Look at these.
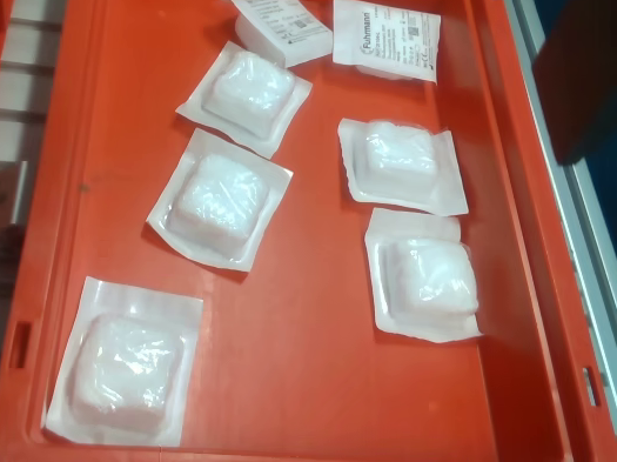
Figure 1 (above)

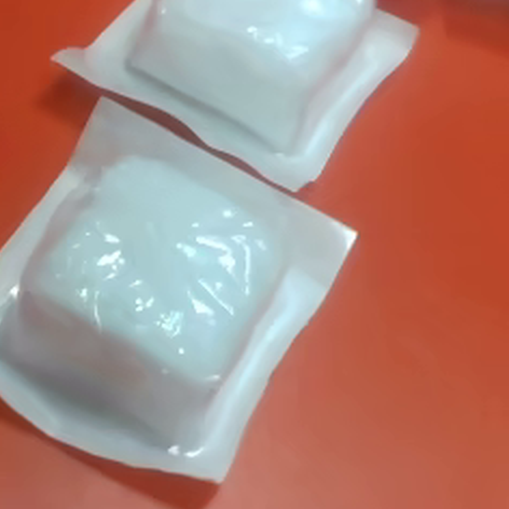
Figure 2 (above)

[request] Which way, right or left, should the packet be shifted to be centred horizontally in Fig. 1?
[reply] Right
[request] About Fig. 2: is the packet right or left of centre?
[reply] Left
